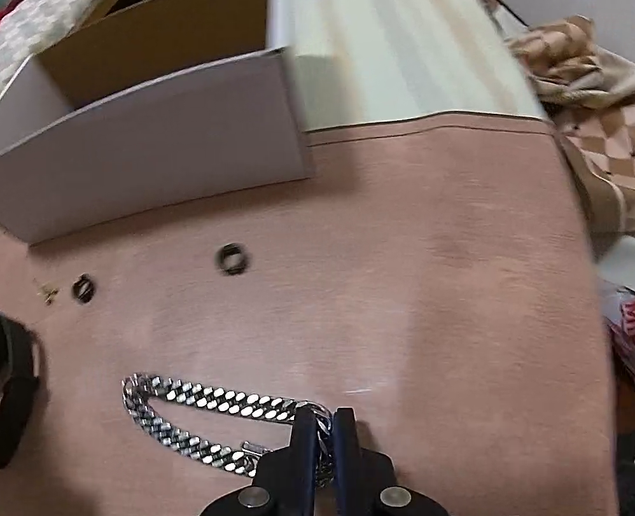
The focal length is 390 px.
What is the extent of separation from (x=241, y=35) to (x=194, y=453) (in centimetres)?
23.4

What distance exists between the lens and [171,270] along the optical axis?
167 mm

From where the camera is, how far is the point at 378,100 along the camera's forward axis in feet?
0.672

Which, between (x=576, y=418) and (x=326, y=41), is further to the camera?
(x=326, y=41)

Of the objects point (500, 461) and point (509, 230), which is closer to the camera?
point (500, 461)

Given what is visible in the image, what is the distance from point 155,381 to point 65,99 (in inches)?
9.00

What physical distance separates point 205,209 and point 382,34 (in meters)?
0.176

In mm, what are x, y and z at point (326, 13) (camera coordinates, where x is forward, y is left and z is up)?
(265, -6, 193)

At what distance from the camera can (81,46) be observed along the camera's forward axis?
0.200 m

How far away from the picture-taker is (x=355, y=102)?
20.6 cm

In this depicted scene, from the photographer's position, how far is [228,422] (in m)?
0.132

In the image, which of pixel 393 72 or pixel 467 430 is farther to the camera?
pixel 393 72

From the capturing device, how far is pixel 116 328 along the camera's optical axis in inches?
6.19

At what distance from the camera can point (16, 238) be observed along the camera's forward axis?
186 millimetres

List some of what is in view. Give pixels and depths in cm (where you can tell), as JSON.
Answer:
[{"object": "silver chain bracelet", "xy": [212, 418]}, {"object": "pink cloth", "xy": [453, 301], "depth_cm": 14.4}]

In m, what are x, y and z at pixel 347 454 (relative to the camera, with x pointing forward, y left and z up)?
(0.084, -0.007, -0.046)

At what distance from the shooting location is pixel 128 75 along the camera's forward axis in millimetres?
229

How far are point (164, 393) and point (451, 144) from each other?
0.173m
